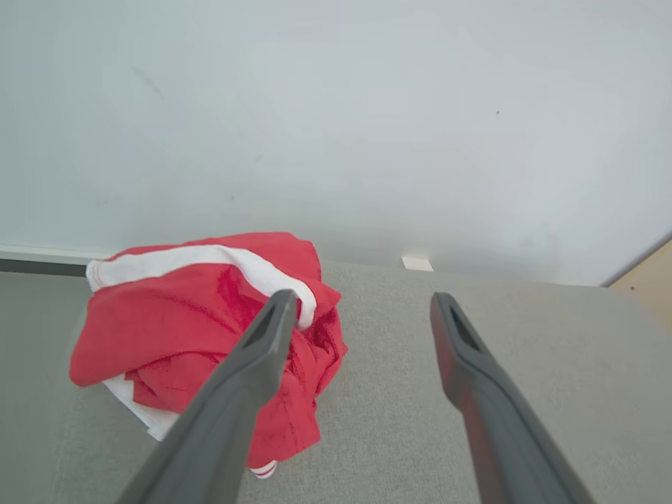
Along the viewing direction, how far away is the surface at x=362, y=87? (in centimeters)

43.0 centimeters

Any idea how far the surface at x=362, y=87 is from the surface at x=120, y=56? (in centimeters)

26.1 centimeters

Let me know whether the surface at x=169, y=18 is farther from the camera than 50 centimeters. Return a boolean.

false

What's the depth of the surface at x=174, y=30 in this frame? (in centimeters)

38.0 centimeters

